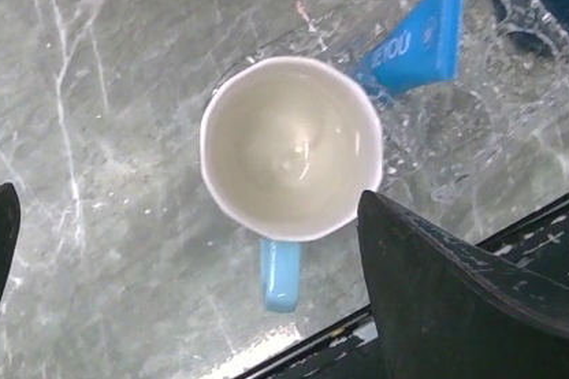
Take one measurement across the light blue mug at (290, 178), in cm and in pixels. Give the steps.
Actual span ≈ 7.8 cm
Opposite edges: (224, 211), (380, 134)
Apparent span = sqrt((380 - 224)^2 + (211 - 134)^2) = 174 px
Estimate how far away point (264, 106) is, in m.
0.31
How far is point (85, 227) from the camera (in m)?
0.38
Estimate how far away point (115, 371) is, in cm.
37.1
